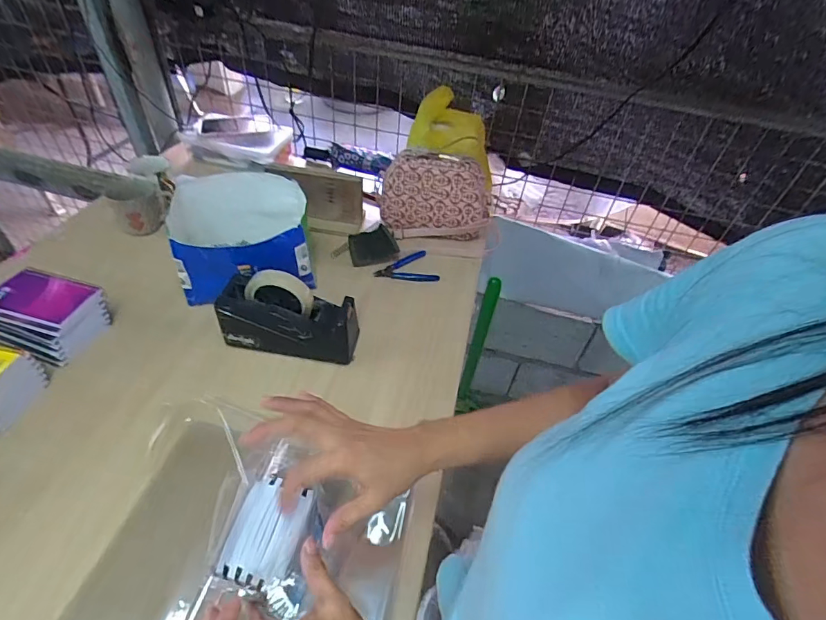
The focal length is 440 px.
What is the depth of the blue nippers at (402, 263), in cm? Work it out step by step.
Endpoints: (374, 276), (438, 276)
Actual span ~ 12.8 cm
Span in the image = 438 - 374 = 64 px
Depth = focal length * actual span / span in the image = 440 * 12.8 / 64 = 88.0 cm
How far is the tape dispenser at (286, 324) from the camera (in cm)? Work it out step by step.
Endpoints: (214, 304), (360, 330)
Actual span ~ 22.9 cm
Span in the image = sqrt((360 - 214)**2 + (330 - 304)**2) = 148 px
Depth = focal length * actual span / span in the image = 440 * 22.9 / 148 = 68.1 cm
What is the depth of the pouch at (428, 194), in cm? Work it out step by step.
Endpoints: (379, 196), (491, 196)
Actual span ~ 23.6 cm
Span in the image = 491 - 379 = 112 px
Depth = focal length * actual span / span in the image = 440 * 23.6 / 112 = 92.7 cm
